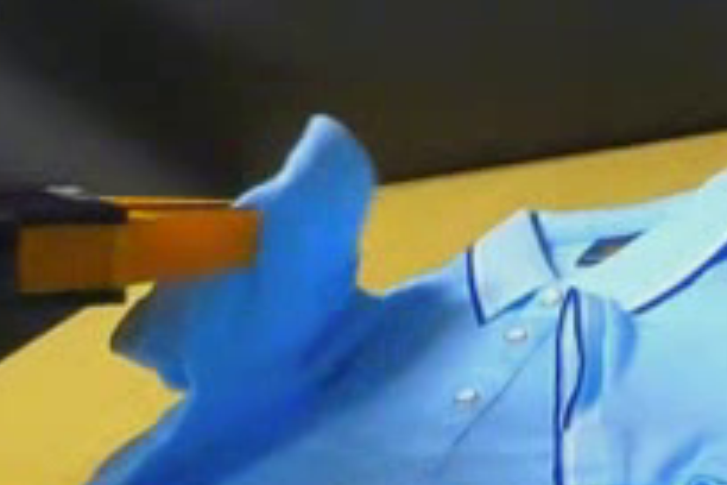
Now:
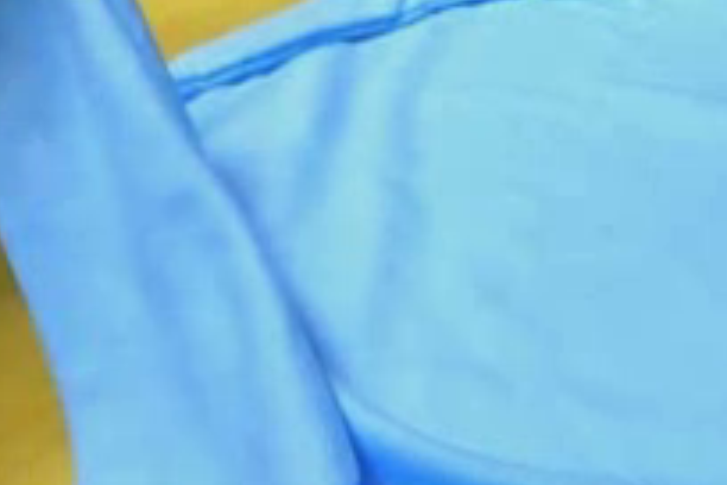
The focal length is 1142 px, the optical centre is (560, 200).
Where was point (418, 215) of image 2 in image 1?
out of view
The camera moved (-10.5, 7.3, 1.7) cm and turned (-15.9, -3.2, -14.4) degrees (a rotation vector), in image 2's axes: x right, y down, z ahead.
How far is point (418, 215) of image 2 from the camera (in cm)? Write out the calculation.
Match in image 1: out of view, so can't triangulate
Depth ~ 28.9 cm
